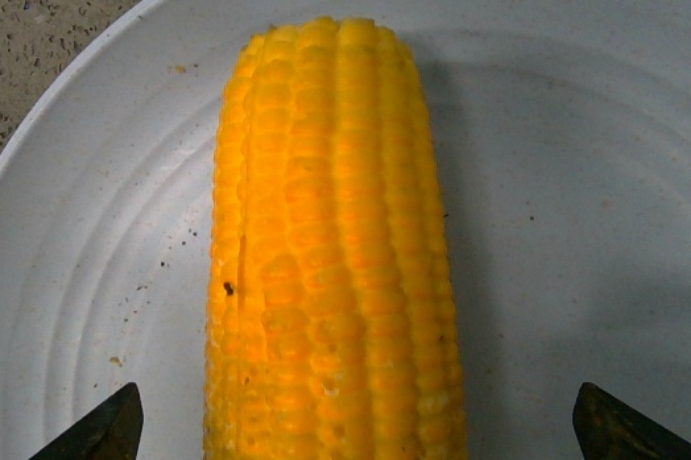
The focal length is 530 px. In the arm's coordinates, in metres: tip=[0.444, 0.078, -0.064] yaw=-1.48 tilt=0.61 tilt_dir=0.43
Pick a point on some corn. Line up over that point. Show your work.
Corn: at (335, 299)
Spot straight below the gripper: (345, 397)
Offset right in the image ~ 0.001 m
Offset up in the image ~ 0.018 m
Image right, in the arm's axes = (cos(yaw), sin(yaw)) = (cos(-1.48), sin(-1.48)) = (0.091, -0.996)
Image up, in the arm's axes = (-sin(yaw), cos(yaw)) = (0.996, 0.091)
Move = offset right * image right + offset up * image up = 0.001 * (0.091, -0.996) + 0.018 * (0.996, 0.091) = (0.018, 0.001) m
Target = tip + move = (0.444, 0.078) + (0.018, 0.001) = (0.462, 0.079) m
Distance to move = sqrt(0.018**2 + 0.001**2) = 0.018 m
Lined up to begin with (within 0.02 m)? 0.018 < 0.02, so yes
